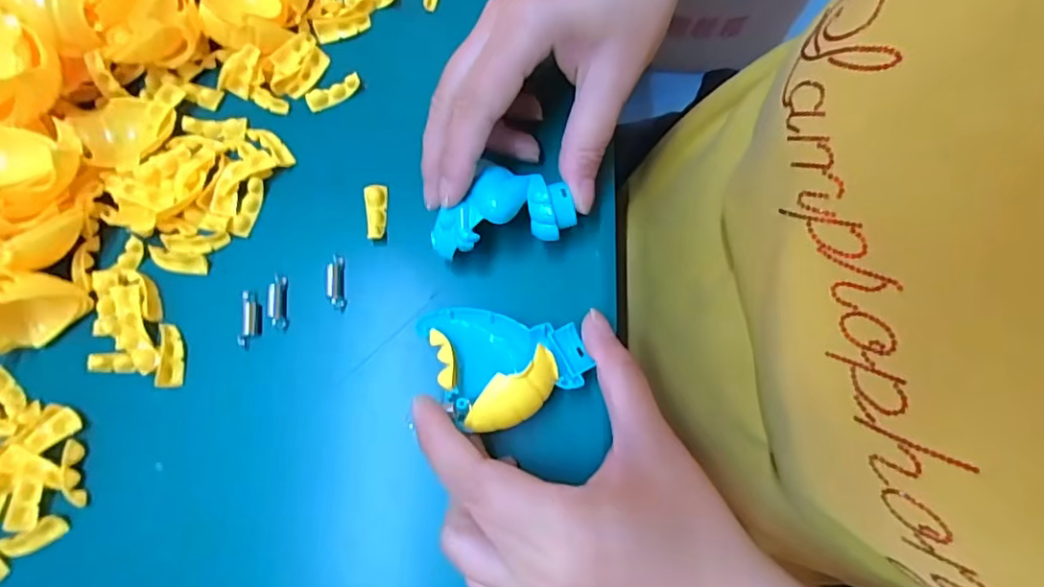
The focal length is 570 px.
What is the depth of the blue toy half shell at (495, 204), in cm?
25.9
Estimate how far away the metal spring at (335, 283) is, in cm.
27.7
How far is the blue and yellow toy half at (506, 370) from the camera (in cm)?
24.8
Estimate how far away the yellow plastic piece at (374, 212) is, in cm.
28.6
